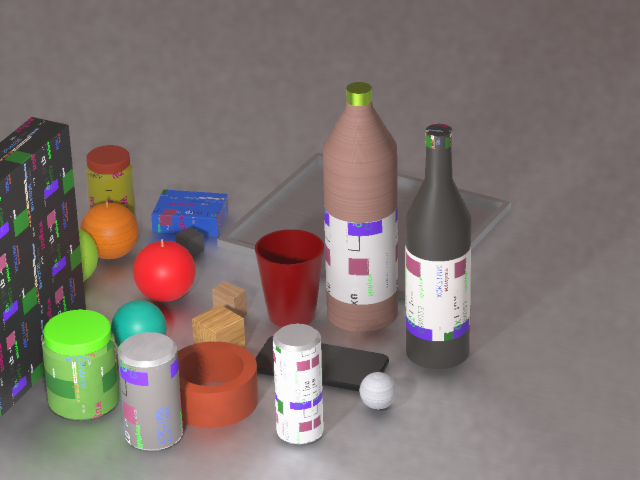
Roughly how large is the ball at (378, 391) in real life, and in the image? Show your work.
Actual size: about 4.1 cm
Opposite edges: (378, 372), (378, 408)
Size in pixels = 408 - 372 = 36 px
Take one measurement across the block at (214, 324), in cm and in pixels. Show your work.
Actual size: about 6.1 cm
Opposite edges: (192, 323), (243, 327)
Size in pixels = sqrt((243 - 192)^2 + (327 - 323)^2) = 51 px
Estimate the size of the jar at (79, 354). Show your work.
Actual size: about 12.6 cm
Opposite edges: (75, 310), (85, 419)
Size in pixels = sqrt((85 - 75)^2 + (419 - 310)^2) = 109 px
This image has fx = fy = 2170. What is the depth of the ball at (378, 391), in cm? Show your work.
Distance = focal length * actual size / size in pixels = 2170 * 4.1 / 36 = 247.1 cm
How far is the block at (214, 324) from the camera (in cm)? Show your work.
Distance = focal length * actual size / size in pixels = 2170 * 6.1 / 51 = 259.5 cm
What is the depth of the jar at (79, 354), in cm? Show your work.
Distance = focal length * actual size / size in pixels = 2170 * 12.6 / 109 = 250.8 cm
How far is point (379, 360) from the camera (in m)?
2.568
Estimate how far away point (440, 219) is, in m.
2.466
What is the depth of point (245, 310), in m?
2.669
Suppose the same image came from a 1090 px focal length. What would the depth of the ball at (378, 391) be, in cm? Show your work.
Distance = focal length * actual size / size in pixels = 1090 * 4.1 / 36 = 124.1 cm
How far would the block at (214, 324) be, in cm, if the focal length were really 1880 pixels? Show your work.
Distance = focal length * actual size / size in pixels = 1880 * 6.1 / 51 = 224.9 cm
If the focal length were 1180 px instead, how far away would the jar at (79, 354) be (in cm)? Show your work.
Distance = focal length * actual size / size in pixels = 1180 * 12.6 / 109 = 136.4 cm
